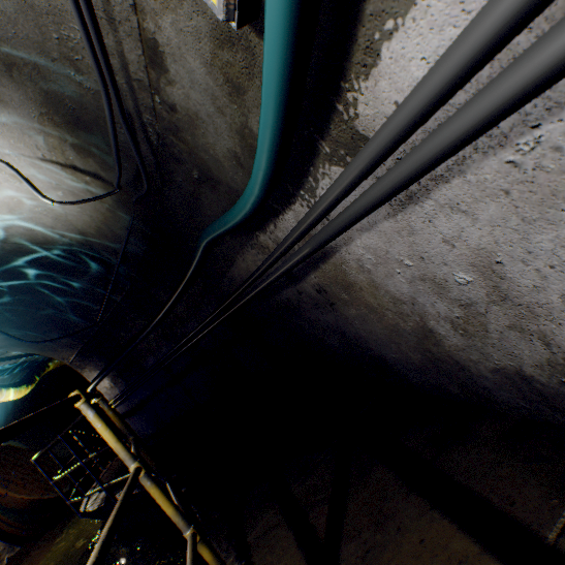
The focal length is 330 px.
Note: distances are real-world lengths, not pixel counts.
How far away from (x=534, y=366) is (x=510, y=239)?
521mm

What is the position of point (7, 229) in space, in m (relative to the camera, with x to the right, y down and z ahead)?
(-3.24, -0.64, 3.98)

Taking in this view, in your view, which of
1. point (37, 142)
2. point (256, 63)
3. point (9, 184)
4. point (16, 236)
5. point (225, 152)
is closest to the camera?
point (256, 63)

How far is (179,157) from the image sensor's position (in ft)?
7.26

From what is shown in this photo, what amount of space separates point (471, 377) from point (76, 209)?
3.94m

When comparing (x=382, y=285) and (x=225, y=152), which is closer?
(x=382, y=285)

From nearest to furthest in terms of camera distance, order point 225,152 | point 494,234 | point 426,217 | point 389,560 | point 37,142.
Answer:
point 494,234, point 426,217, point 389,560, point 225,152, point 37,142

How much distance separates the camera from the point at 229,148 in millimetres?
1657

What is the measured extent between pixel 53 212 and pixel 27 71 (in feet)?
6.48

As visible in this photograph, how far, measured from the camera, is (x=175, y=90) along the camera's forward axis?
63.0 inches

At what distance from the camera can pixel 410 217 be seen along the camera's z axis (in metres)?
1.04

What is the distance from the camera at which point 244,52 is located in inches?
42.7

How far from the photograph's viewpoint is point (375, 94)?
0.82m

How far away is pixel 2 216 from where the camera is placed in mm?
3730

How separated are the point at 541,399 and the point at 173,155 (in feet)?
7.72

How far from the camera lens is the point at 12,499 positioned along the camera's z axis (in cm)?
915

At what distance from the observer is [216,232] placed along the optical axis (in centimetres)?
228

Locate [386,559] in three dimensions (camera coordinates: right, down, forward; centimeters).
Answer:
(38, 100, 125)

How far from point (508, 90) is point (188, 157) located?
1973mm

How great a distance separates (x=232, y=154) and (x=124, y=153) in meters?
1.32

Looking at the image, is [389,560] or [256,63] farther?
[389,560]

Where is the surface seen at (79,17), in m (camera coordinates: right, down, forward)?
(-0.90, -1.18, 1.43)

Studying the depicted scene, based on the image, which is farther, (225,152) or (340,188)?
(225,152)
